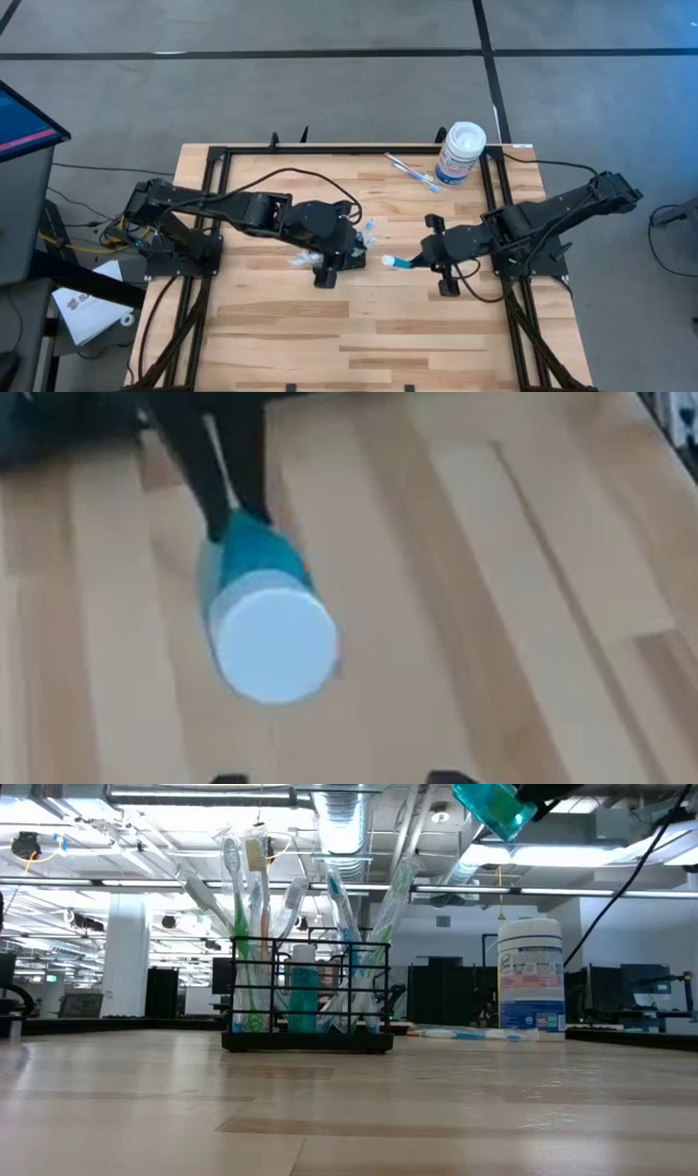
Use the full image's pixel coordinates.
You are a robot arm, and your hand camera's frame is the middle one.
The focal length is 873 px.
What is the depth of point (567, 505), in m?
0.51
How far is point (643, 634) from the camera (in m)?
0.46
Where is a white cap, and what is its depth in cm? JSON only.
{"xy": [274, 645], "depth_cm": 16.1}
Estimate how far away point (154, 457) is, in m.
0.56
